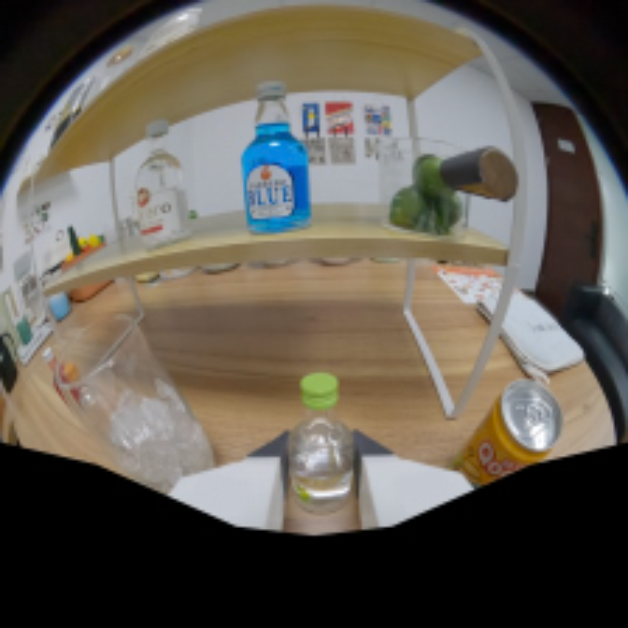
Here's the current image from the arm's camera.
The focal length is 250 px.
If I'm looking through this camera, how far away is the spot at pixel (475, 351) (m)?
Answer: 0.266 m
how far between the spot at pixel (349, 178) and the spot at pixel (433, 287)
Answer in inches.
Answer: 61.6 in
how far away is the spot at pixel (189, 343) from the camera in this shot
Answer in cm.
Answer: 31.5 cm
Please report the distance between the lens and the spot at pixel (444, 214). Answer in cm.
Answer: 10.8 cm
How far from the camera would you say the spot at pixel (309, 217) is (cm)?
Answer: 13.8 cm
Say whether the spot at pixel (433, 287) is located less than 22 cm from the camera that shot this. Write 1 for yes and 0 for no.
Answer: 0
